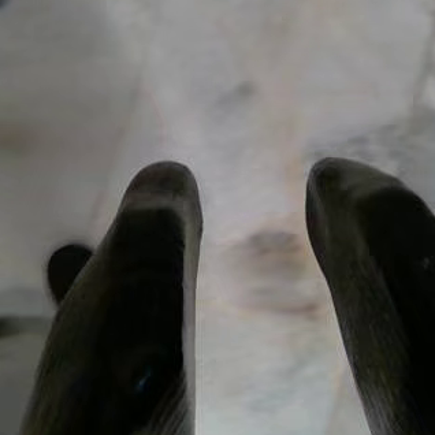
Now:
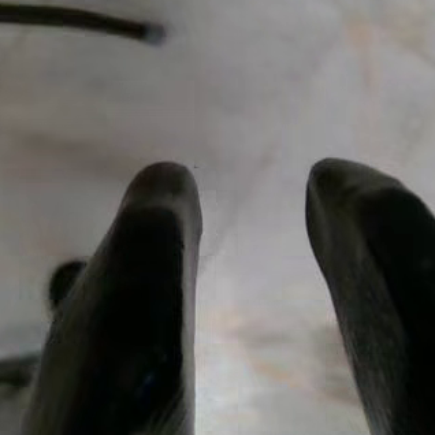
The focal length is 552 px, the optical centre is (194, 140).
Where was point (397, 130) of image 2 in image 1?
[261, 31]
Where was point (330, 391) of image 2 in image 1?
[250, 306]
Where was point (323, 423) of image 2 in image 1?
[254, 337]
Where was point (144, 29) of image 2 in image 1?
out of view
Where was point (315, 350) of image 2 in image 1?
[229, 270]
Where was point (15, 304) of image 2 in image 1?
out of view
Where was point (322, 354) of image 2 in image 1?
[237, 272]
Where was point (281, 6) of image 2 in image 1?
out of view
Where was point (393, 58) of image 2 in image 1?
out of view
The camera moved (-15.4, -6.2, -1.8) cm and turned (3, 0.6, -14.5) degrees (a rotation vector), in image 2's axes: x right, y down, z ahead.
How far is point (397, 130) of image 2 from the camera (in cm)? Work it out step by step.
In image 1: (261, 31)
Lens distortion: small
With the camera's turn undone = (261, 31) rotated by (-3, -0.6, 14.5) degrees = (276, 80)
Shift in x = 276 − 397 = -121 px
Pixels from centre = 276 − 194 = 82 px
Depth = (focal length × move right − pixels from centre × move ahead) / shift = (552 × (-15.4) − 82 × (-1.8)) / (-121) = (-8500.8 − (-147.6)) / (-121) = -8353.2 / (-121) = 69.0 cm
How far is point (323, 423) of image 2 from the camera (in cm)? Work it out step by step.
In image 1: (254, 337)
Lens distortion: small
With the camera's turn undone = (254, 337) rotated by (-3, -0.6, 14.5) degrees = (193, 378)
Shift in x = 193 − 323 = -130 px
Pixels from centre = 193 − 194 = -1 px
Depth = (focal length × move right − pixels from centre × move ahead) / shift = (552 × (-15.4) − (-1) × (-1.8)) / (-130) = (-8500.8 − 1.8) / (-130) = -8502.6 / (-130) = 65.4 cm
